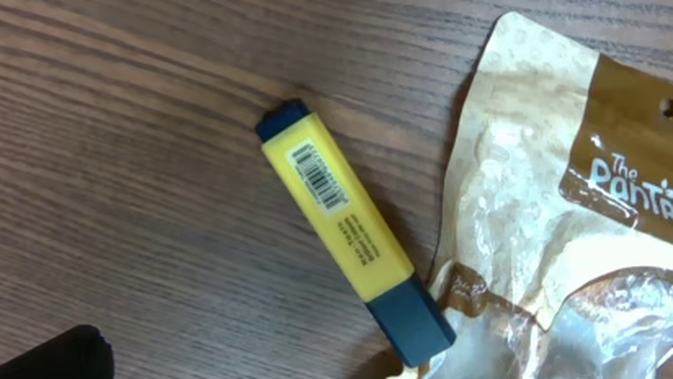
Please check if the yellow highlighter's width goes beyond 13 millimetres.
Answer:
yes
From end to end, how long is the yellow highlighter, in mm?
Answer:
116 millimetres
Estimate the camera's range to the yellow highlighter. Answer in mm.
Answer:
203 millimetres
